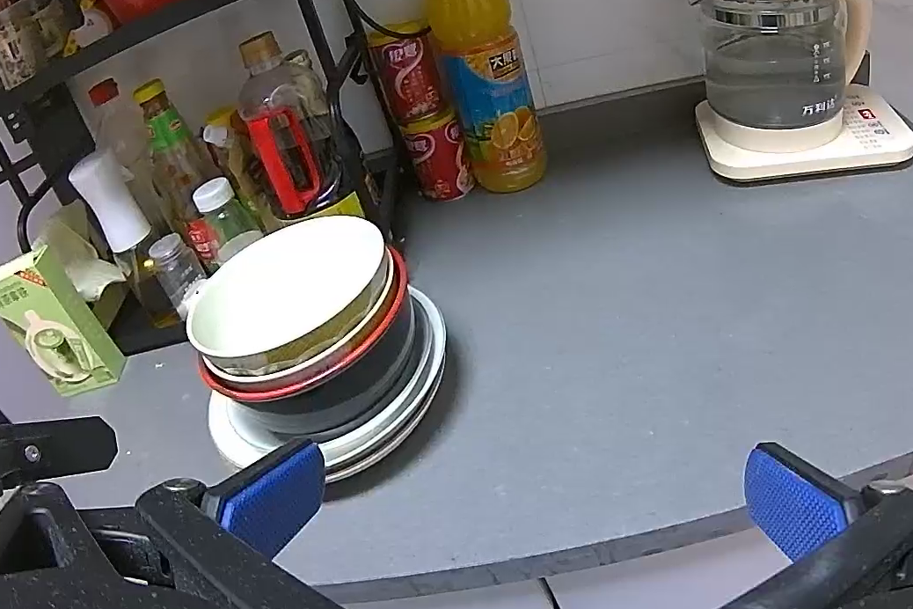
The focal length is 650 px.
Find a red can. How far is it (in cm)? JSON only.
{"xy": [434, 142], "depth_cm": 67.1}
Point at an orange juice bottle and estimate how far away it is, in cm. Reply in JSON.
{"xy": [468, 6], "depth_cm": 57.6}
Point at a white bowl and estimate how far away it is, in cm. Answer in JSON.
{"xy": [273, 297], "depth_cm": 47.7}
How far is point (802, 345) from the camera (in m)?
0.452
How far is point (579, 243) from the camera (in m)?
0.602
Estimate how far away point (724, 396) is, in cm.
43.5
